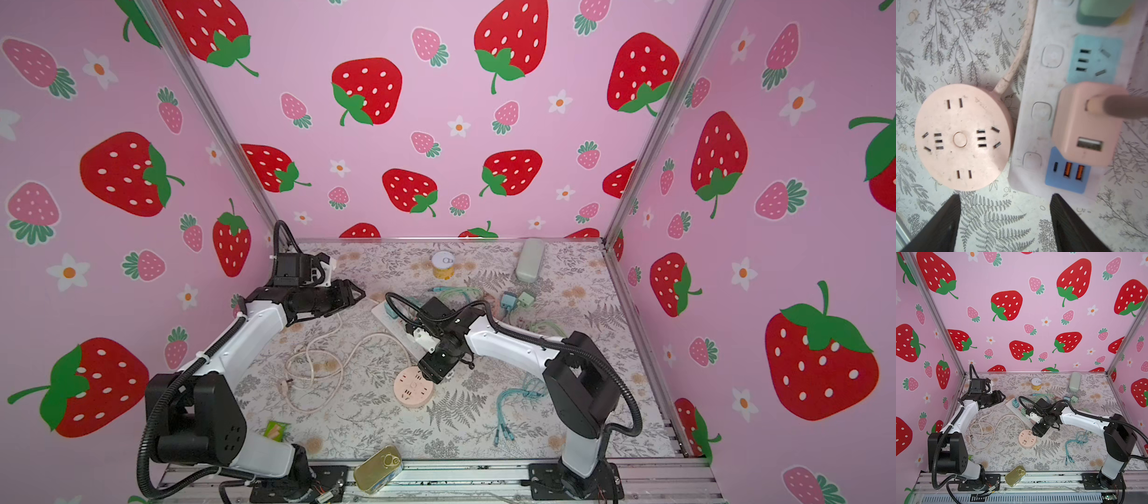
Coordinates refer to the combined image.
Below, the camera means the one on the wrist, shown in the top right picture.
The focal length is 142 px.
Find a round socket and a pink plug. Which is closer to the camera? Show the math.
Round socket: at (963, 137), depth ≈ 13.8 cm
Pink plug: at (1087, 126), depth ≈ 7.1 cm
Depths: 7.1 < 13.8
Answer: pink plug
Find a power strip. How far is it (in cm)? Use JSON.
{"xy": [1037, 87], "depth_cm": 11.8}
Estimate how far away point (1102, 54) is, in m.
0.106
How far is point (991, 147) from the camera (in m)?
0.133
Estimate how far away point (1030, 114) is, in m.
0.121
